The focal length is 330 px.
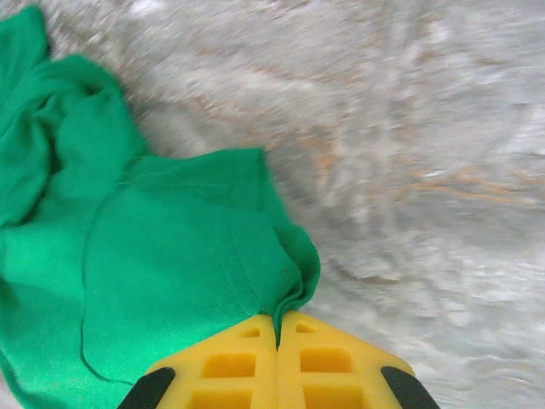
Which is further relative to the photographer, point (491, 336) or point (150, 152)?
point (150, 152)

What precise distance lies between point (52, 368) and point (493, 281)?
31.0 centimetres

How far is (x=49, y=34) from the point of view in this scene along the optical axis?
1.060ft

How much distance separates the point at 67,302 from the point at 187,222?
4.99 inches

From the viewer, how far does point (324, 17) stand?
21.3 cm

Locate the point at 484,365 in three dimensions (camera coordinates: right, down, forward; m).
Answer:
(0.109, 0.083, 0.170)

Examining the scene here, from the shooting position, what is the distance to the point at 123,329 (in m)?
0.225

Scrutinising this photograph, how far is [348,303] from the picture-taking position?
199 mm

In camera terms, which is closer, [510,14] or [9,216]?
[510,14]

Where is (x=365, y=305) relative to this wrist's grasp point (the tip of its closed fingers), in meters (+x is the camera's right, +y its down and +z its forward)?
(0.053, 0.024, 0.102)

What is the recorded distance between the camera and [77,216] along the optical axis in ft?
0.842

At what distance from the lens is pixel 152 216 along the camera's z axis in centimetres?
22.8

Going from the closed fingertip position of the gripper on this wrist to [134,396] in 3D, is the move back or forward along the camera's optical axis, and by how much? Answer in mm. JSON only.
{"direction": "back", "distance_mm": 38}

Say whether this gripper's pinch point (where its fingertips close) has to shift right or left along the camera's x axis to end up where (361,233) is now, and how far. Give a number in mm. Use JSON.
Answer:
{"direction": "right", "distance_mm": 51}

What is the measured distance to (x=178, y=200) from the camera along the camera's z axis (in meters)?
0.226

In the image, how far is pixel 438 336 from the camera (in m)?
0.179

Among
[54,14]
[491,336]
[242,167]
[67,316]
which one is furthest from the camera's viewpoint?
[54,14]

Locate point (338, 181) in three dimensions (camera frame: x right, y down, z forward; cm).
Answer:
(4.0, -1.5, 20.5)

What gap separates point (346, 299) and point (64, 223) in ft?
0.720

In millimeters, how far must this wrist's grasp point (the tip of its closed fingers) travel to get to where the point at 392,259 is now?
118

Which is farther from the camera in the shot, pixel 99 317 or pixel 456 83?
pixel 99 317

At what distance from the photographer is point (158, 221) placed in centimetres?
22.5

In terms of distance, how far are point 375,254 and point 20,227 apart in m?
0.278

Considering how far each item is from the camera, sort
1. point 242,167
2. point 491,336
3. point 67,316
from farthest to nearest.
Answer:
point 67,316 > point 242,167 > point 491,336

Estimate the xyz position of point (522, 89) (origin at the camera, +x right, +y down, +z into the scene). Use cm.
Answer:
(12.8, -6.0, 17.0)

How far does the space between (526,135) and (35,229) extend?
0.338 m

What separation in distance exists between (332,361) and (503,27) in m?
0.197
